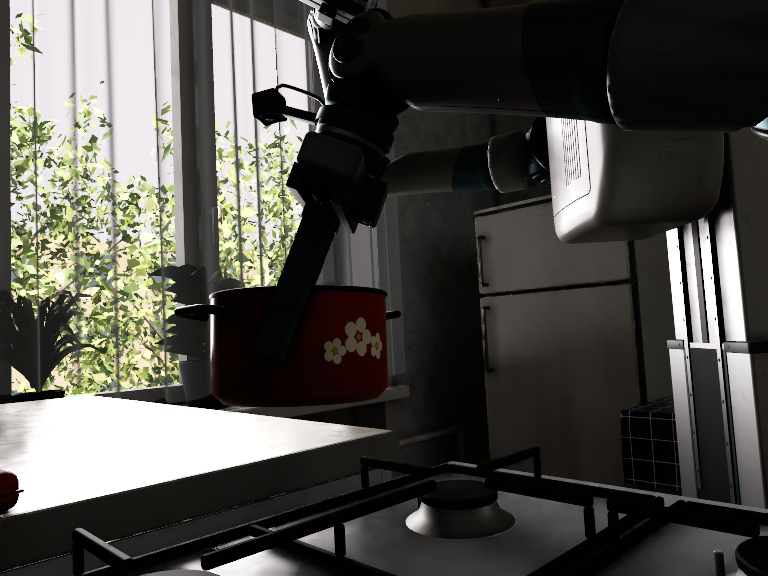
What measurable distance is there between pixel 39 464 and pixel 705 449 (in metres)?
0.906

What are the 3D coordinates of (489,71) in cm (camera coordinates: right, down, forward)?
(7.1, -14.6, 39.8)

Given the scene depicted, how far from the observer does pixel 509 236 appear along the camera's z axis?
2.035 metres

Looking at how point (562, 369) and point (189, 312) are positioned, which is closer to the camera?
point (189, 312)

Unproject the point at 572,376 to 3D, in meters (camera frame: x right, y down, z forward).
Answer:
(0.596, 0.280, 1.861)

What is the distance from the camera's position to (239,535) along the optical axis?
43.6cm

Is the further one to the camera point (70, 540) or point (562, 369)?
point (562, 369)

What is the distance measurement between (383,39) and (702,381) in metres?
0.749

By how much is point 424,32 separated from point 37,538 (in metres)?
0.456

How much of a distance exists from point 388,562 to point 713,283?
704 mm

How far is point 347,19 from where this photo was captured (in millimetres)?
1161

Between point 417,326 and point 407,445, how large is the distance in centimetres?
47.9

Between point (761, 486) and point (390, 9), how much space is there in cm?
229.8

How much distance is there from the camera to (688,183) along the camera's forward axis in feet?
2.582

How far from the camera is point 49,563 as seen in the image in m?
0.416

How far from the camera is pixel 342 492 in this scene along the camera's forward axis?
23.86 inches

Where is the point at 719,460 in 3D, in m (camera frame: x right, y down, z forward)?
(0.499, 0.257, 0.876)

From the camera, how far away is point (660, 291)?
188.8 centimetres

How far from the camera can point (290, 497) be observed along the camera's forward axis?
562 millimetres

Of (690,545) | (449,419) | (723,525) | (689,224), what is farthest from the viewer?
(449,419)

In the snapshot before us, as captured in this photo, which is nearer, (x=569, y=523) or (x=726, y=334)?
(x=569, y=523)

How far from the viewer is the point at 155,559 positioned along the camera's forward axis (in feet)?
1.287

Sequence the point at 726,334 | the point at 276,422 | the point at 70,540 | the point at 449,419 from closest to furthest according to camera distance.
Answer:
1. the point at 70,540
2. the point at 276,422
3. the point at 726,334
4. the point at 449,419
